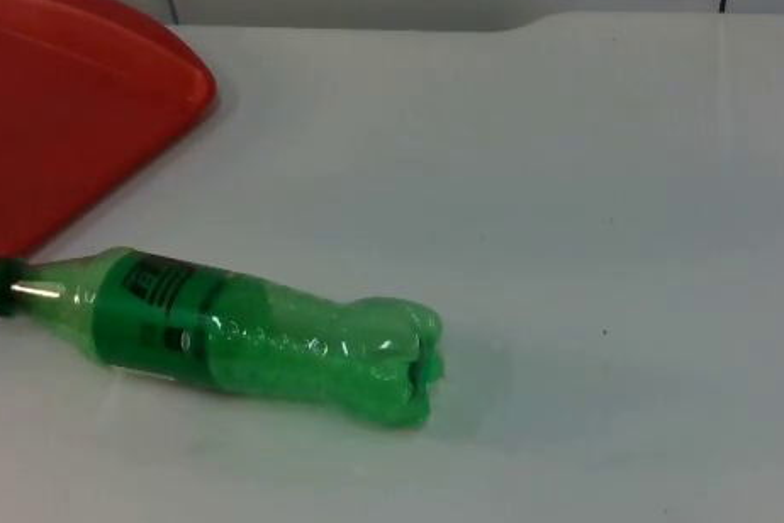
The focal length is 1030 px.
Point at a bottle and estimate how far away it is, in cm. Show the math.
Position in the image: (226, 331)
Edges: (194, 383), (218, 268)
Apparent size = sqrt((218 - 194)**2 + (383 - 268)**2) = 117 px
True size ~ 5.5 cm
Distance = focal length * true size / apparent size = 1030 * 5.5 / 117 = 48.4 cm
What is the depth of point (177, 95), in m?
0.67
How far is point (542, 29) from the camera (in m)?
0.72
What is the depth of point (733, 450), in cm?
47.6
